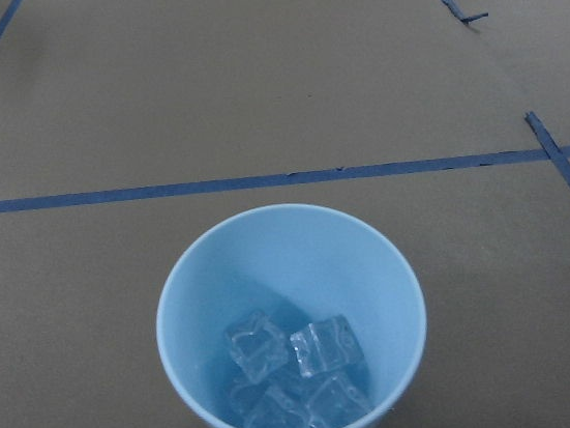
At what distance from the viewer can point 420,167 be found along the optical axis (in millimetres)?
295

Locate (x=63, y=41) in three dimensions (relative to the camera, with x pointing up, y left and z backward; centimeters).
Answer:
(14.5, 18.6, -40.5)

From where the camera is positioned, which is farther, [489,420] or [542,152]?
[542,152]

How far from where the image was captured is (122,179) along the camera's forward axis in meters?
0.295

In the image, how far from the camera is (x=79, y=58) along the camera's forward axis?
0.387 meters

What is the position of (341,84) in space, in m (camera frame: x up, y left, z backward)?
(0.095, -0.042, -0.354)

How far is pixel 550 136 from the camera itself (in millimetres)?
312

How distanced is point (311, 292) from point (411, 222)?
0.342 feet

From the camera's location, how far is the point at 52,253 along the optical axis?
26.0 cm

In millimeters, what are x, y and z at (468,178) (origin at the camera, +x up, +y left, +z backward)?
(21, -109, -288)

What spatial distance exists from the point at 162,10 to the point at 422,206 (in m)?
0.306

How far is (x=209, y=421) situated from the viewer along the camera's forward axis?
0.119m

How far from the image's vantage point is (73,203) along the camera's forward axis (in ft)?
0.930

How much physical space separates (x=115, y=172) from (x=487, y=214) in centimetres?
22.3

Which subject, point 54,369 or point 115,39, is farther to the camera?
point 115,39

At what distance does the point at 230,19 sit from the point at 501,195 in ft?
0.903

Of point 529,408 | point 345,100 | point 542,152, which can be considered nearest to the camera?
point 529,408

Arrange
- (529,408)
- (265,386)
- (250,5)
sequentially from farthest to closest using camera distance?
(250,5) → (529,408) → (265,386)

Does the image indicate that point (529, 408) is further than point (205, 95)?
No

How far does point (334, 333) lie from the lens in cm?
18.5

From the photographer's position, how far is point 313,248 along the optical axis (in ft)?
0.564

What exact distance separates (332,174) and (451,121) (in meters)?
0.096

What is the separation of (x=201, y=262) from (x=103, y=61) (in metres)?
0.291
